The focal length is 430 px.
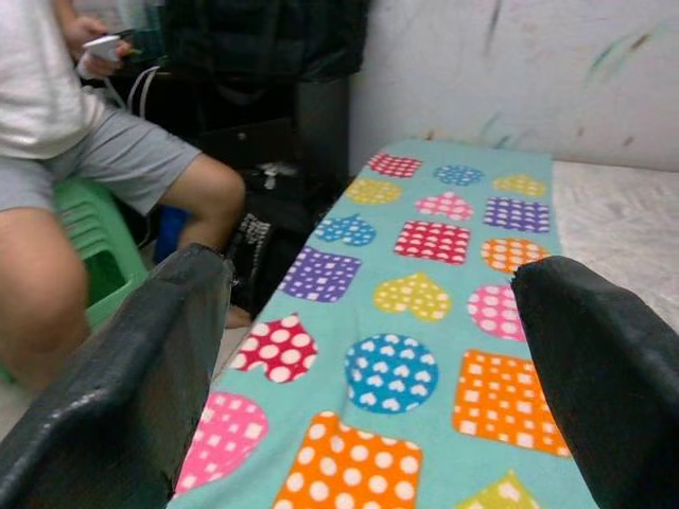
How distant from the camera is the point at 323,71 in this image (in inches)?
37.64

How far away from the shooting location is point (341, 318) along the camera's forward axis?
2.141 ft

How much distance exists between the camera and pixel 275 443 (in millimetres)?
477

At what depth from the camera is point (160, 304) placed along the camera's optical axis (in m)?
0.068

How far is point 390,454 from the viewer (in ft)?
1.523

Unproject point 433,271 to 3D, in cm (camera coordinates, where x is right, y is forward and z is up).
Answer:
(16.3, 74.7, -3.9)

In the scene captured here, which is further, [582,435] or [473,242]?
[473,242]

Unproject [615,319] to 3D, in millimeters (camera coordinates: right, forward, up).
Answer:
(44, 69, -11)

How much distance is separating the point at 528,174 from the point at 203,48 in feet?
2.780

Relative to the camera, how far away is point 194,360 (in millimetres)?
77

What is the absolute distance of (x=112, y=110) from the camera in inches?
35.24

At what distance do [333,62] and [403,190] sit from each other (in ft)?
1.077

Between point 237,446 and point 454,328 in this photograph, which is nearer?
point 237,446

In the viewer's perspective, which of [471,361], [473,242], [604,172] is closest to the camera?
[471,361]

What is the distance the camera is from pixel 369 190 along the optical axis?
1.002 metres

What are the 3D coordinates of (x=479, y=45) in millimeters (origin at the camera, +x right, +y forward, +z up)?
(369, 1135, 543)

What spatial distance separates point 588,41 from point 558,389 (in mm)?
1249

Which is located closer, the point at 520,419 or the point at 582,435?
the point at 582,435

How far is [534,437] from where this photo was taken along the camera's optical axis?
0.478 m

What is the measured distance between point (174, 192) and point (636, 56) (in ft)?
3.713

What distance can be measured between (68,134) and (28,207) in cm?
20.6

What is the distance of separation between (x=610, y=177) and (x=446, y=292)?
0.684 m

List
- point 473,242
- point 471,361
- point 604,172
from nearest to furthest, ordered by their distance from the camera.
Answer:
1. point 471,361
2. point 473,242
3. point 604,172
